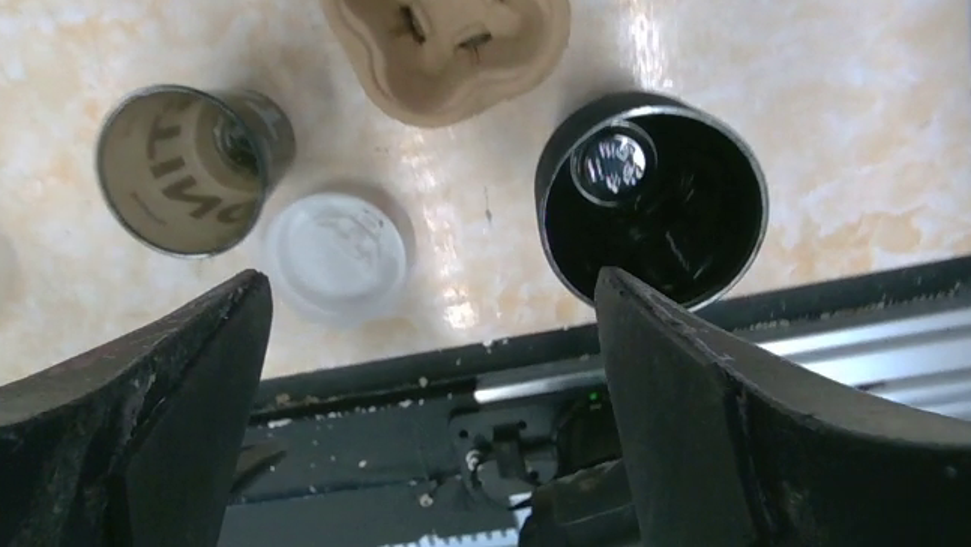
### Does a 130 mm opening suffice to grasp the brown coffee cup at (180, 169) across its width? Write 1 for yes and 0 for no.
1

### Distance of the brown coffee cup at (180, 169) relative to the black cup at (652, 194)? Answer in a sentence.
The distance is about 270 mm.

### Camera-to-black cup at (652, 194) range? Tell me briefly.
342 mm, roughly.

